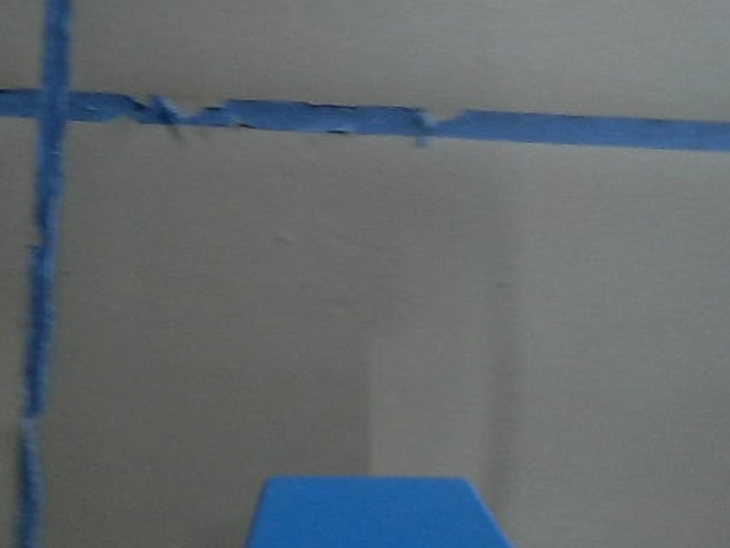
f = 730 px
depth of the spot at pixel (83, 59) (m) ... 0.243
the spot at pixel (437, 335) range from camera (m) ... 0.248
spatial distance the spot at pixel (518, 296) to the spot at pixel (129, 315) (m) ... 0.130
